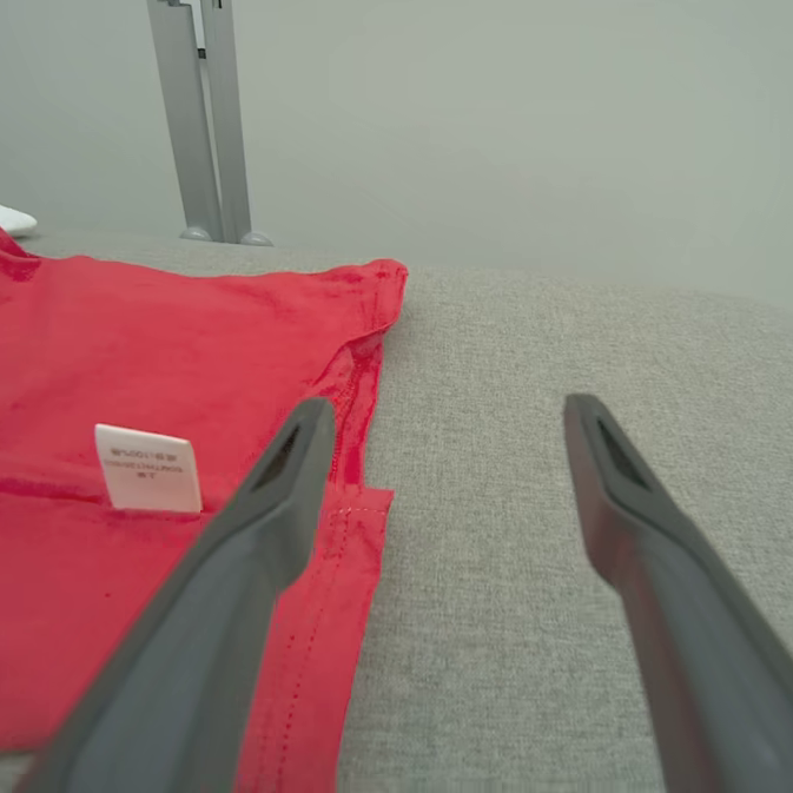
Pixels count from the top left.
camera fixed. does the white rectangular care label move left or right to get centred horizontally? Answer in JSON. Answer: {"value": "right"}
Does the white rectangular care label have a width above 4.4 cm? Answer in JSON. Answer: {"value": false}
